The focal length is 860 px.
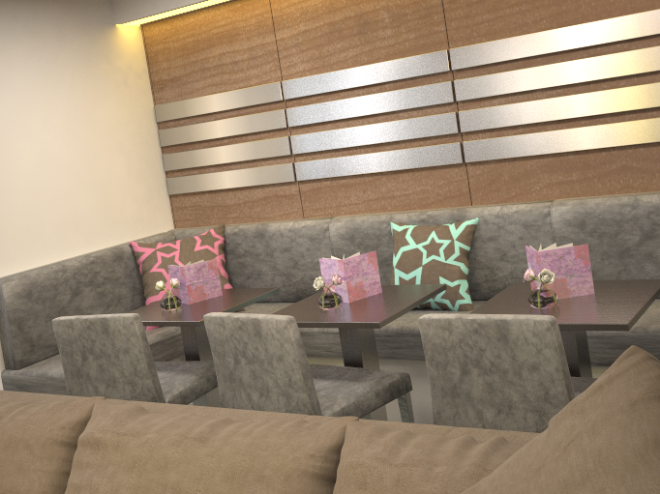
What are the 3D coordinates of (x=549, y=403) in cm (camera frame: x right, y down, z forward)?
(54, 38, 217)

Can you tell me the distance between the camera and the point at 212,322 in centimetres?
273

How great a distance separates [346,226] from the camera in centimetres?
393

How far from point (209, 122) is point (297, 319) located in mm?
1816

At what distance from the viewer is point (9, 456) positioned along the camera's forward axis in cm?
228

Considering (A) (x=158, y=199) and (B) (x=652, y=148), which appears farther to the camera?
(A) (x=158, y=199)

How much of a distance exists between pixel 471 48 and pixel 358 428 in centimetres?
221

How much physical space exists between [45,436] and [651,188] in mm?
2382

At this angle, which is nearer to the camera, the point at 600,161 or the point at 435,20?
the point at 600,161

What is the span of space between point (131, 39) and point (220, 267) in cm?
137

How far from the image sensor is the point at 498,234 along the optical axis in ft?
11.6

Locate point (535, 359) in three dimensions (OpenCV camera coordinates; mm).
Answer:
(506, 274, 2151)

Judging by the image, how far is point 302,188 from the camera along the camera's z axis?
4.23 meters

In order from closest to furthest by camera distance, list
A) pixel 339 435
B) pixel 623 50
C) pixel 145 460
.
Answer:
pixel 339 435 < pixel 145 460 < pixel 623 50

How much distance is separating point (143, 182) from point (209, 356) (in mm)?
1400

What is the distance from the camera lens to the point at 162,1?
4228 millimetres

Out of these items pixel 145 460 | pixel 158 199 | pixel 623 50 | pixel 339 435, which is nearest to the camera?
pixel 339 435

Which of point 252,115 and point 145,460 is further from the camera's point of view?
point 252,115

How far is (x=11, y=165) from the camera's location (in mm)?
3873

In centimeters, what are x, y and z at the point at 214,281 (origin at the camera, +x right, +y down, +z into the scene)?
(-48, 14, 358)

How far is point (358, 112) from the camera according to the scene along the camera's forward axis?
3952 mm

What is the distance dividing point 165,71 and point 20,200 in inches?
43.9

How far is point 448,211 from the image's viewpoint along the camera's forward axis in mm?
3667
